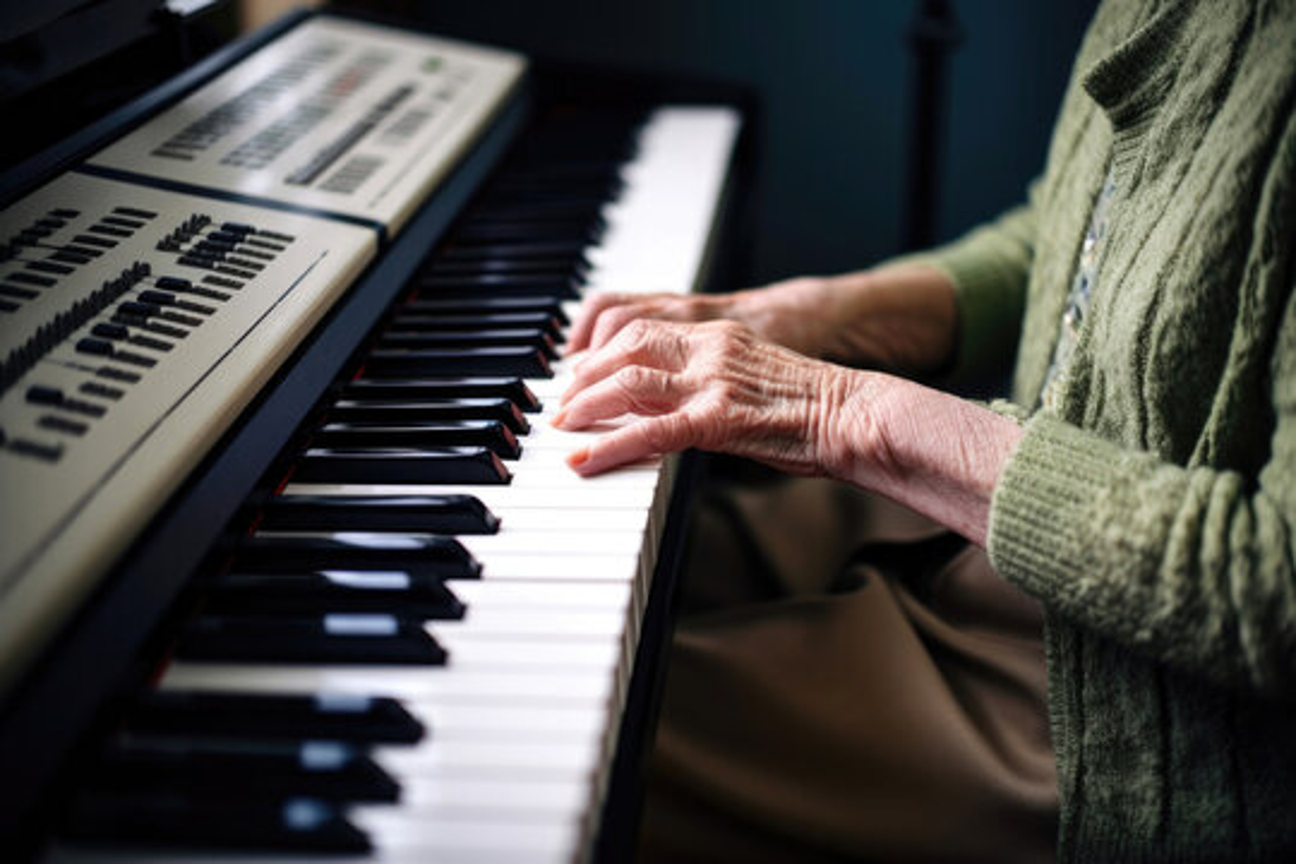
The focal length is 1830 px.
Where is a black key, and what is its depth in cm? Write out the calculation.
Location: (214, 824)
Endpoints: (70, 817), (368, 838)
Span in the image = sqrt((368 - 70)**2 + (838 - 817)**2) = 299 px
Real span ~ 9.1 cm
Depth = focal length * real span / span in the image = 1830 * 9.1 / 299 = 55.7 cm
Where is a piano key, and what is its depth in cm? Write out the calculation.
Location: (392, 680)
Endpoints: (166, 675), (608, 690)
Span in the image = sqrt((608 - 166)**2 + (690 - 675)**2) = 442 px
Real span ~ 14.7 cm
Depth = focal length * real span / span in the image = 1830 * 14.7 / 442 = 60.9 cm
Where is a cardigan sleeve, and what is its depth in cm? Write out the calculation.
Location: (987, 291)
Endpoints: (975, 378), (999, 217)
Span in the image = sqrt((999 - 975)**2 + (378 - 217)**2) = 163 px
Real span ~ 8.7 cm
Depth = focal length * real span / span in the image = 1830 * 8.7 / 163 = 97.7 cm
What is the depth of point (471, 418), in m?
0.749
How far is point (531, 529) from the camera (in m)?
0.683
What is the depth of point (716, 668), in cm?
82.2
